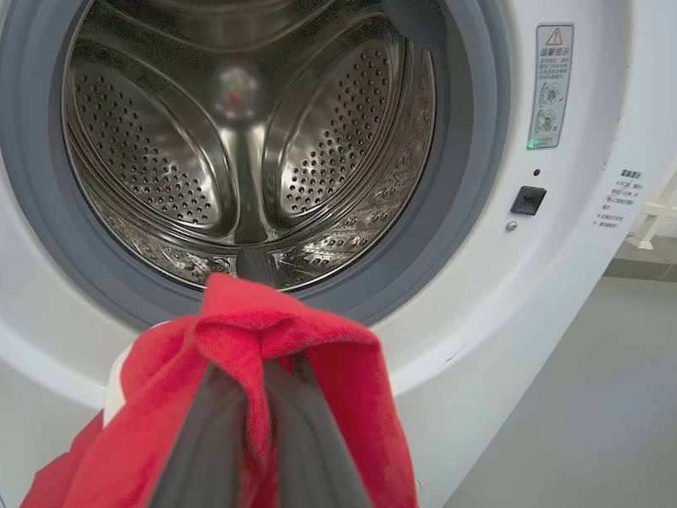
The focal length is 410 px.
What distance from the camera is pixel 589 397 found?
34.88 inches

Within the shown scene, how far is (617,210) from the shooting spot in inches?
13.36

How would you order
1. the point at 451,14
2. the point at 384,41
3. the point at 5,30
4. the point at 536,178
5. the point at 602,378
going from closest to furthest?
1. the point at 5,30
2. the point at 451,14
3. the point at 536,178
4. the point at 384,41
5. the point at 602,378

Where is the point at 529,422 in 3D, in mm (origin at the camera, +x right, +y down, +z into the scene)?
(327, 294, 783)

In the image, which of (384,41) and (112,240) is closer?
(112,240)

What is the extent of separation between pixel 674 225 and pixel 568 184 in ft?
5.328

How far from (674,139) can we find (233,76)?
0.444 metres

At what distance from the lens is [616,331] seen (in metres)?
1.133

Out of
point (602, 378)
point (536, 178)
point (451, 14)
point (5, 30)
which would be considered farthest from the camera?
point (602, 378)

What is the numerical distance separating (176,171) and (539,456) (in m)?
0.724

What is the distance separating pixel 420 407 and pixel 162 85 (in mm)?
484

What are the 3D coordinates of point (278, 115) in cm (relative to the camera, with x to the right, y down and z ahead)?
(-8.4, -19.3, 56.7)

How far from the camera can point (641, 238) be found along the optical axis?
1.561 m

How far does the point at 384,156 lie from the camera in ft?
2.075

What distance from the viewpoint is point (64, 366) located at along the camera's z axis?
0.296m

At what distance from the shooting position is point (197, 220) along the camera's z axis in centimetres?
61.4

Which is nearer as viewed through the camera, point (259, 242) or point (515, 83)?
point (515, 83)

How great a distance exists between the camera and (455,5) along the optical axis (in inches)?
9.54

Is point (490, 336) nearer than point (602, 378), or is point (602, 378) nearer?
point (490, 336)

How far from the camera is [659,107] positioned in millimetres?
300

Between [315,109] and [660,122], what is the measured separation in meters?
0.387

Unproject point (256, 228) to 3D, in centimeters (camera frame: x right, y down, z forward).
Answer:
(-13.1, -4.1, 64.5)

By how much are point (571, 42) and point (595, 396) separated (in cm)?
81.8
